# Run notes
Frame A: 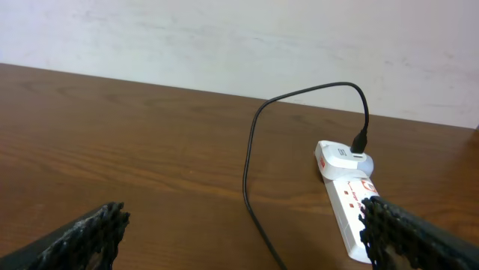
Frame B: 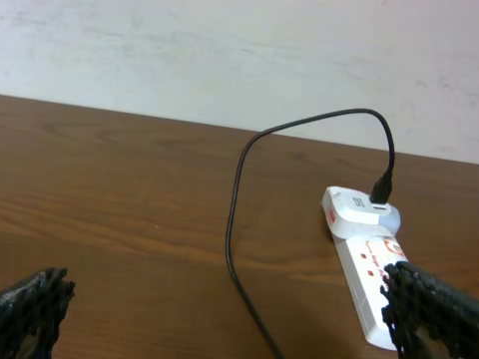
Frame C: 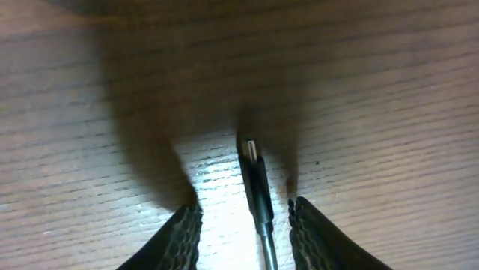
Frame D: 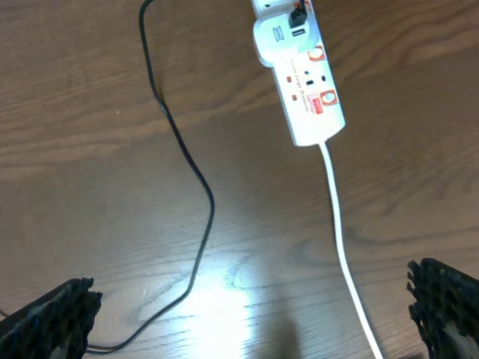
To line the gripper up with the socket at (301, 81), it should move 70 mm right and 16 mm up.
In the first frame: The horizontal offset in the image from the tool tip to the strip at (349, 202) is 140 mm right.
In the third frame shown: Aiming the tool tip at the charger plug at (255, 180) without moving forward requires 7 mm right and 21 mm up.
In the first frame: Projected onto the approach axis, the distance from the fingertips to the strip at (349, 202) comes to 168 mm.
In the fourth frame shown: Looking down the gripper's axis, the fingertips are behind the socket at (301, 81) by 322 mm.
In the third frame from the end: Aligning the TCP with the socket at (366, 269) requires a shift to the right.
